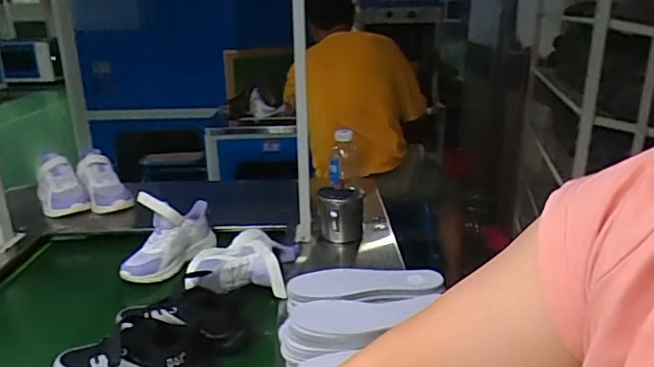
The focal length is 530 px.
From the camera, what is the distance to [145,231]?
4.249 feet

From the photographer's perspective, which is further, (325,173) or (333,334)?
(325,173)

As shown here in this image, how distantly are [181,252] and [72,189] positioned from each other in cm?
50.4

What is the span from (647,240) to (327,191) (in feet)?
3.250

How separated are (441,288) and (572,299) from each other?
1.948 feet

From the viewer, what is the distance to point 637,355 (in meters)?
0.200

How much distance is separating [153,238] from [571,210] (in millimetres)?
1016

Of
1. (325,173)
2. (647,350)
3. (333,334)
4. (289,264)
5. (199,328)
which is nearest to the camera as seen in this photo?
(647,350)

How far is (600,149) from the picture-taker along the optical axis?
51.75 inches

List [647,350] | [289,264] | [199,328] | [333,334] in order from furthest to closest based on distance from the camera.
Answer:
1. [289,264]
2. [199,328]
3. [333,334]
4. [647,350]

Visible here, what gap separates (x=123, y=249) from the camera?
1.320m

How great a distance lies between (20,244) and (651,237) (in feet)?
4.325

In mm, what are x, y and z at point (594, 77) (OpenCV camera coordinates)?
(638, -252, 1260)

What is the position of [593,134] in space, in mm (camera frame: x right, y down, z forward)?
(656, -120, 1301)

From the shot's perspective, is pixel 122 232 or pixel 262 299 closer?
pixel 262 299

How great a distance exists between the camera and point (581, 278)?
0.776 ft

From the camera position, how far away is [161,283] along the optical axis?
1084 mm

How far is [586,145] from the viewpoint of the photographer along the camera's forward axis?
4.296 ft

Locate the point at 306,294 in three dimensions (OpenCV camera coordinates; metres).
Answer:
(-0.032, 0.170, 0.809)

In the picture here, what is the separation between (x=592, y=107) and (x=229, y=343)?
1.015m

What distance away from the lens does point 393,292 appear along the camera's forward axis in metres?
0.817

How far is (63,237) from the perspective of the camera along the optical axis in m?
1.316
